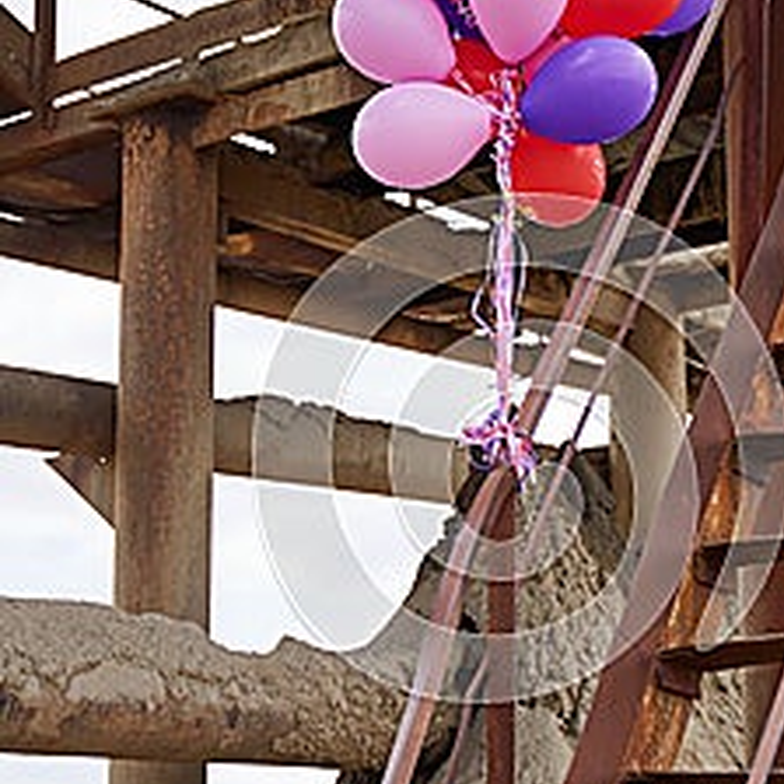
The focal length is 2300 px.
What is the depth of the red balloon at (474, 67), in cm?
459.8
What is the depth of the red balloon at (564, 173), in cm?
476.6
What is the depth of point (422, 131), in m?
4.434
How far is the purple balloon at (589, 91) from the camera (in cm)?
449.2
